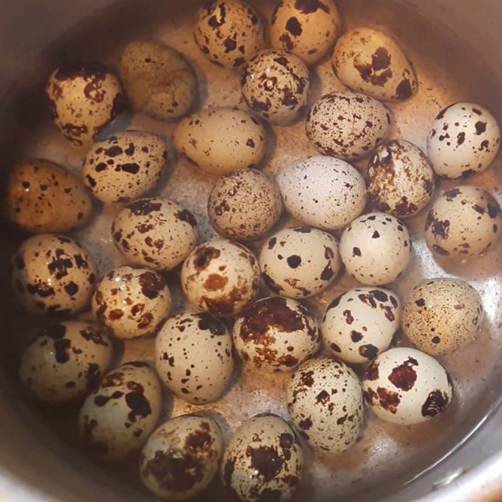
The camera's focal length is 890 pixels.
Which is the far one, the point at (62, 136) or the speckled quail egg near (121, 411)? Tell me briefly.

The point at (62, 136) sits farther back.

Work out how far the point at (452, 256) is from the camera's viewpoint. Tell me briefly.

It's 31.0 centimetres away.

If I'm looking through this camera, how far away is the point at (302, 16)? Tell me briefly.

Depth: 31.0 centimetres.

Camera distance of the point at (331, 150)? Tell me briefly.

It's about 31.0 centimetres away.

